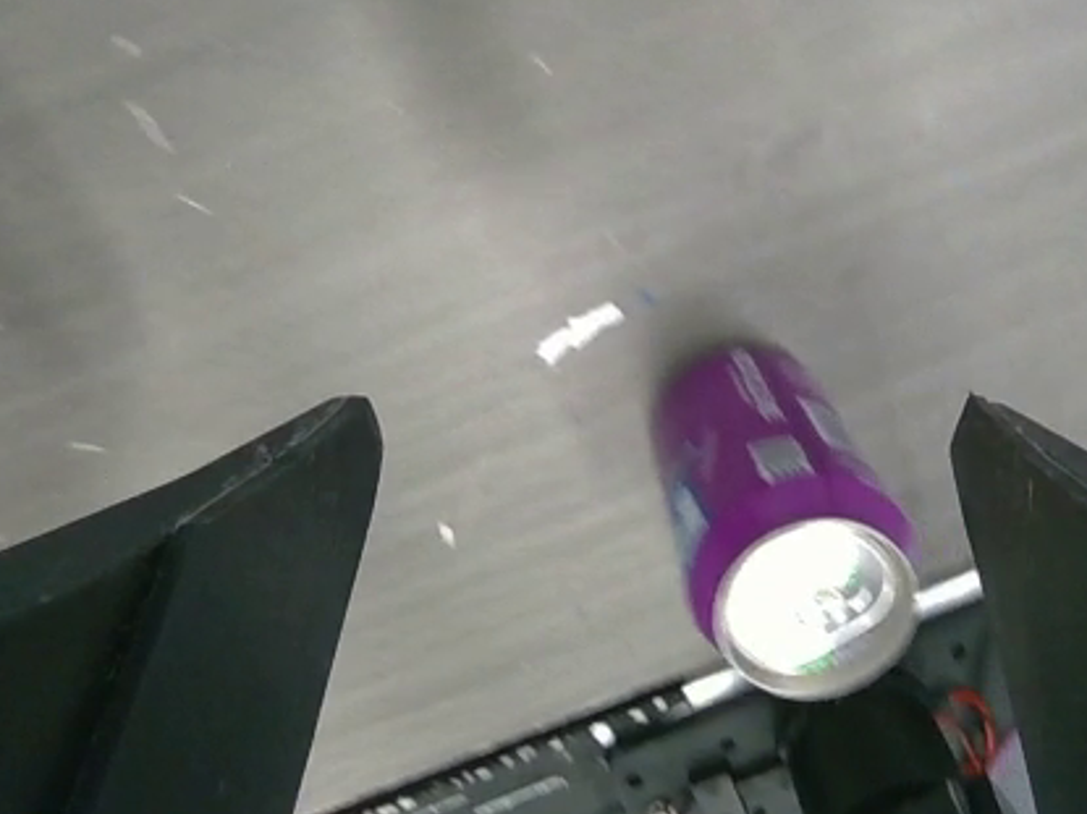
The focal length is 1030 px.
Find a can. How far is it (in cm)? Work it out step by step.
Location: (792, 543)
Opposite edges: (688, 584), (866, 464)
Size in the image = √((866 − 688)² + (584 − 464)²) = 215 px
Physical size ≈ 5.8 cm
Depth = focal length × physical size / size in the image = 1030 × 5.8 / 215 = 27.8 cm
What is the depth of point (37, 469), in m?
0.348
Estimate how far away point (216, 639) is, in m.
0.099
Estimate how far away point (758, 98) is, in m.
0.341
